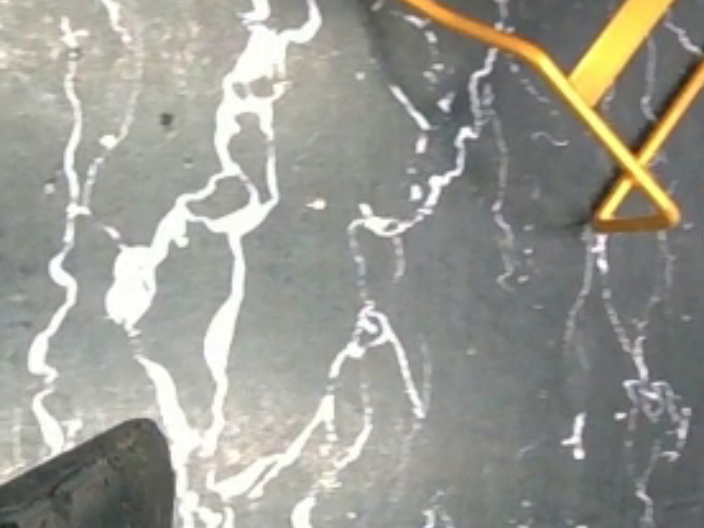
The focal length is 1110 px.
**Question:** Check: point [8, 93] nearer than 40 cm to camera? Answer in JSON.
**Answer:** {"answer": true}

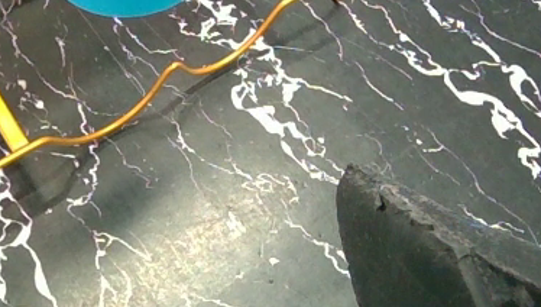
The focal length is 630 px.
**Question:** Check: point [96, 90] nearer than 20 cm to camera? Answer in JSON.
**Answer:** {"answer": false}

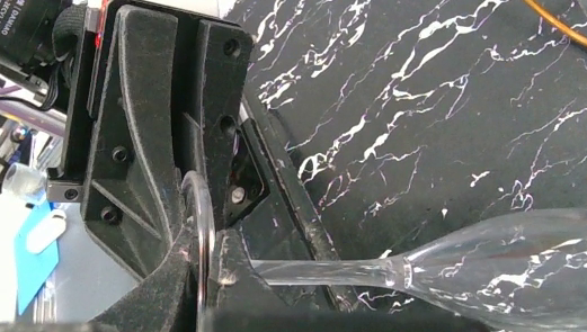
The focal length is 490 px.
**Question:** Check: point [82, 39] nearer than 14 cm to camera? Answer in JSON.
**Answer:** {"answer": false}

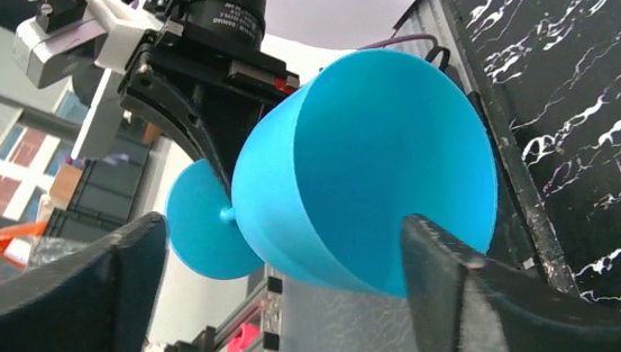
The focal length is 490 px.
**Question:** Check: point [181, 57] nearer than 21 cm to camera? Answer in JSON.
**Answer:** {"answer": false}

